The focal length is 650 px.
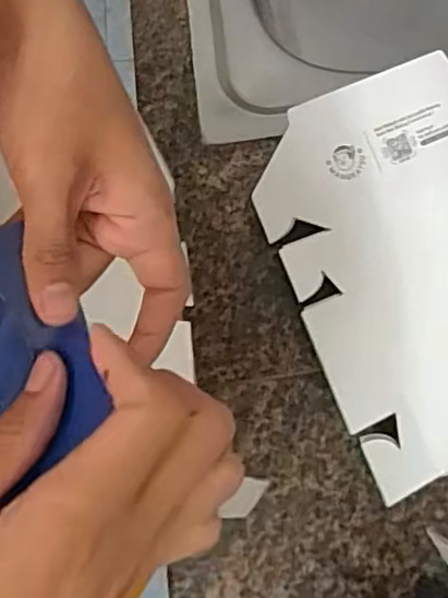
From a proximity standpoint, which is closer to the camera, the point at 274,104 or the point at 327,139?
the point at 327,139

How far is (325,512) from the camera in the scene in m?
0.620

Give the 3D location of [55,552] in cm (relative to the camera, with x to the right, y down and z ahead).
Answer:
(-4.9, 7.3, 23.5)

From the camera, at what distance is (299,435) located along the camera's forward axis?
627 mm

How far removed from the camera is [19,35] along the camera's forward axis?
11.09 inches

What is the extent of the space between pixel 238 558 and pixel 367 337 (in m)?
0.210

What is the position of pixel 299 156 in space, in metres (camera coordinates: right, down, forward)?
(0.072, -0.136, 0.599)

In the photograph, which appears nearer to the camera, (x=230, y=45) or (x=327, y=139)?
(x=327, y=139)

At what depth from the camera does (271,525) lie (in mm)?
623

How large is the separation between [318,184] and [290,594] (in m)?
0.343

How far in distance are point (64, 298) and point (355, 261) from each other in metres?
0.366

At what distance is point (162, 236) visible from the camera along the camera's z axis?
11.89 inches

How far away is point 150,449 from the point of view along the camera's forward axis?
0.246m

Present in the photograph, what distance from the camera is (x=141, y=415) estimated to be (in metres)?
0.246

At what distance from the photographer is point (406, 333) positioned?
596mm

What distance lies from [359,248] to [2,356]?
380 millimetres

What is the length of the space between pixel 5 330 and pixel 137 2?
1.633ft

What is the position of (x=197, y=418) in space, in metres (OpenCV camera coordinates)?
(-0.008, 0.041, 0.270)

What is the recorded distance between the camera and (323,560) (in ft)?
2.030

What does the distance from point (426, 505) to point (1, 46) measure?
513 mm
